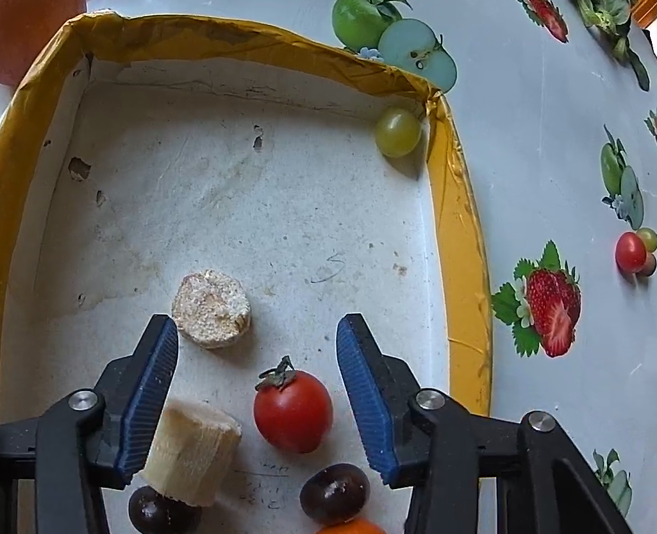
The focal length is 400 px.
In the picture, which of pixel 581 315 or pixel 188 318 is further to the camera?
pixel 581 315

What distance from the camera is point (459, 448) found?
0.07 m

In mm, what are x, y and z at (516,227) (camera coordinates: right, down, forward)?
(119, -21, 227)

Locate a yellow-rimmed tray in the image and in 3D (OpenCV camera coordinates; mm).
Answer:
(459, 212), at (60, -23, 173)

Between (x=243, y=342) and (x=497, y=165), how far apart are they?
0.19 meters

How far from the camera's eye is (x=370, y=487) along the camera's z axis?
14.4 cm

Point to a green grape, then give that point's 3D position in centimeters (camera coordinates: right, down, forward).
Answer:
(398, 130), at (3.6, -6.6, 18.6)

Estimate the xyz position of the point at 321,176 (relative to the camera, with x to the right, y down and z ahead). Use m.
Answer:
(-0.003, -0.043, 0.186)

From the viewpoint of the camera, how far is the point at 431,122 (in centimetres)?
18.4

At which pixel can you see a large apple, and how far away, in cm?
(26, 16), 11.2 cm

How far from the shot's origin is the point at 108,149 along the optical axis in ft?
0.50

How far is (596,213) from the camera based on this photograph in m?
0.26

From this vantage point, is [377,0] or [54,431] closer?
[54,431]

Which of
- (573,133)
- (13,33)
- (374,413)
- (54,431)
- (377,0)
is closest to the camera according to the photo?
(54,431)

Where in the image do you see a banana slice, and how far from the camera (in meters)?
(213, 309), 0.142 meters

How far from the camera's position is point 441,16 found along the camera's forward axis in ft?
0.76

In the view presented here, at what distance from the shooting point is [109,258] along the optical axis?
0.14 metres

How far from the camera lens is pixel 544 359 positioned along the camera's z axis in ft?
0.70

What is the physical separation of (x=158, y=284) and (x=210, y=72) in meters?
0.10

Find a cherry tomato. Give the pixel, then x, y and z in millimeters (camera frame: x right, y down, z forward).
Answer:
(293, 411), at (-11, 51, 133)

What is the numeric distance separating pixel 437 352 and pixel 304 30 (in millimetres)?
192
